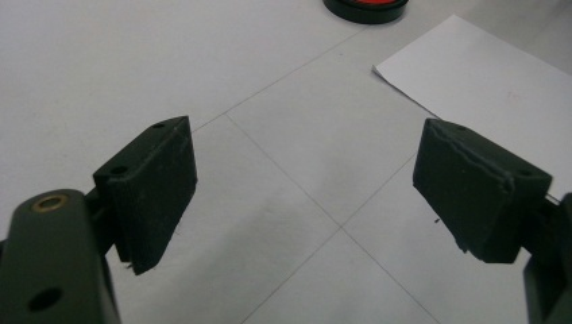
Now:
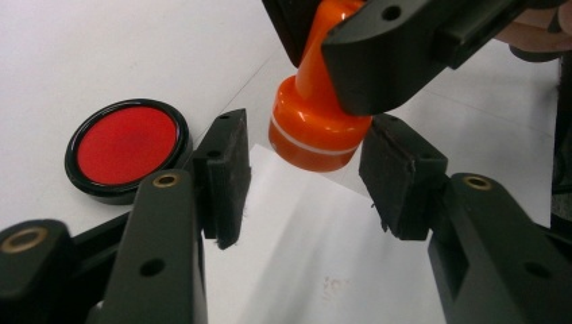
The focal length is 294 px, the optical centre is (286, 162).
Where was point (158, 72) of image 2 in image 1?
out of view
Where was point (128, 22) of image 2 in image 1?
out of view
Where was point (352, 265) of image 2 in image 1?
[529, 92]
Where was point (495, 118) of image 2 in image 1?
out of view
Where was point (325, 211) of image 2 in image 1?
[507, 61]
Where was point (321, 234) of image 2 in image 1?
[504, 72]
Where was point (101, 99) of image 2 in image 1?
out of view
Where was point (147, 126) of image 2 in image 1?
out of view
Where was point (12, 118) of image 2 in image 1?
out of view
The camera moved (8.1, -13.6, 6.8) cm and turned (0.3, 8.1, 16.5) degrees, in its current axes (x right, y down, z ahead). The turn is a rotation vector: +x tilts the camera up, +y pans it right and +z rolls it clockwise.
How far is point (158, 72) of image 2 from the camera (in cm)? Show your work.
Match in image 1: out of view, so can't triangulate
Depth ~ 22.0 cm
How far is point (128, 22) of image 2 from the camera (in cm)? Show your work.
Match in image 1: out of view, so can't triangulate
Depth ~ 25.4 cm
